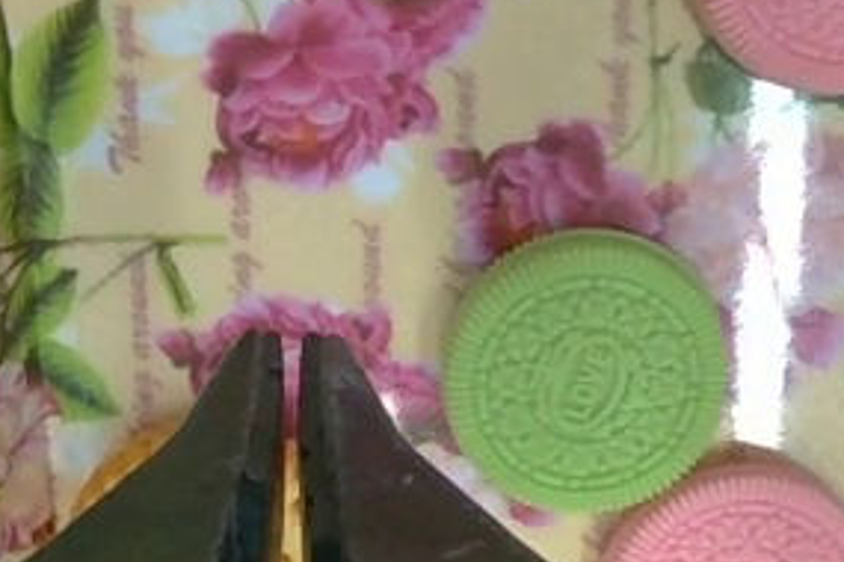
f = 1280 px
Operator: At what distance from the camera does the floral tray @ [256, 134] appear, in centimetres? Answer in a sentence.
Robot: The camera sees the floral tray @ [256, 134] at a depth of 19.8 cm.
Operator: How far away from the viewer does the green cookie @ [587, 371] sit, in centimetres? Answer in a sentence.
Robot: Looking through the camera, the green cookie @ [587, 371] is about 19.7 cm away.
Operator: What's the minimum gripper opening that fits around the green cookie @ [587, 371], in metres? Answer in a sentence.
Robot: The width of the green cookie @ [587, 371] is 0.044 m.
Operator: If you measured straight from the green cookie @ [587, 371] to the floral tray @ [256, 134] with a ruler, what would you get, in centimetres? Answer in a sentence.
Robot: The direct distance between the green cookie @ [587, 371] and the floral tray @ [256, 134] works out to 6.3 cm.
